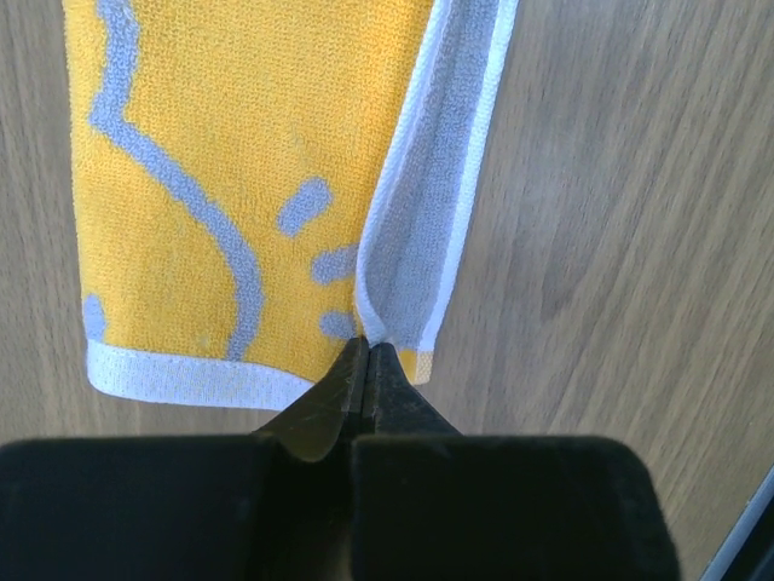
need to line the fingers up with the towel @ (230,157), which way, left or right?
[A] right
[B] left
B
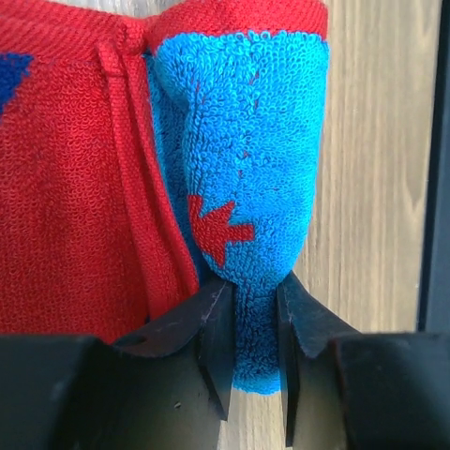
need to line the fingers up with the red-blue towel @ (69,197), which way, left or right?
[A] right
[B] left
B
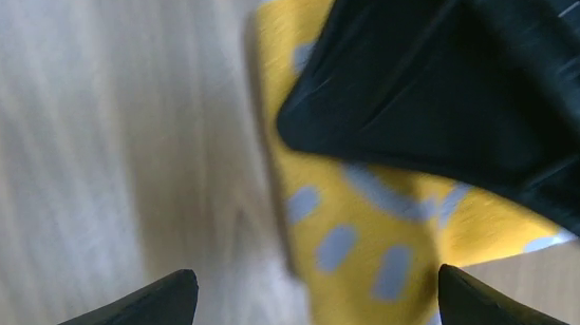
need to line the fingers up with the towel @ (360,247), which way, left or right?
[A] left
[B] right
B
